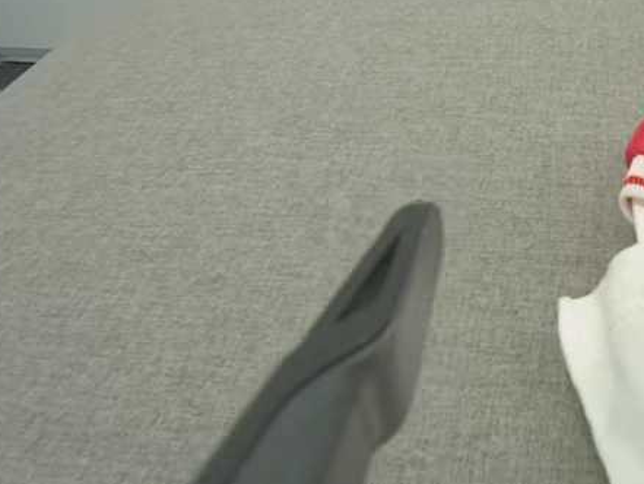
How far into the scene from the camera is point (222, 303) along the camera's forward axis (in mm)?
225

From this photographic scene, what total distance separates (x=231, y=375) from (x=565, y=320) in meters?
0.090

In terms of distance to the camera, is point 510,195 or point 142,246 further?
point 142,246

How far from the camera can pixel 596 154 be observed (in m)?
0.227

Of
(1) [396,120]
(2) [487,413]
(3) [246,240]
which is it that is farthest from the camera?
(1) [396,120]

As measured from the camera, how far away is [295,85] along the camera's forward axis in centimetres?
30.1

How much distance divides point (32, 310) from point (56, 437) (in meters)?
0.049

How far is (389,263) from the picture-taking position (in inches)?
3.70

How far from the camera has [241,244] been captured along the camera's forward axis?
0.240 meters

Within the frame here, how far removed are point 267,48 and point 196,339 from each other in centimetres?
15.9

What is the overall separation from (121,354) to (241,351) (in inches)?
1.31

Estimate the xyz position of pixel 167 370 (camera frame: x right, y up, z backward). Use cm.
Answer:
(-3.9, -3.4, -21.3)

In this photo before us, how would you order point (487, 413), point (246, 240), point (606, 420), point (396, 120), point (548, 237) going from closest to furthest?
point (606, 420)
point (487, 413)
point (548, 237)
point (246, 240)
point (396, 120)

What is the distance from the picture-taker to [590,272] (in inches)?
7.64

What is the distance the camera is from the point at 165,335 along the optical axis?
8.76 inches

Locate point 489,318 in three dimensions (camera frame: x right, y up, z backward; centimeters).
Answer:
(4.5, -2.1, -19.4)

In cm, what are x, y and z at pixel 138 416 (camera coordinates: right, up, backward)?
(-4.4, -4.4, -20.6)

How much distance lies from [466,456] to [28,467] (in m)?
0.107

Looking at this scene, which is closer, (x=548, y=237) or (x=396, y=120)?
(x=548, y=237)

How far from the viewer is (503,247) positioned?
0.687 feet

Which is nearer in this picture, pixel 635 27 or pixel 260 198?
pixel 260 198

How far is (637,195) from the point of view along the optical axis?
166 mm

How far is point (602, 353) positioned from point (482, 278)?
0.052 meters
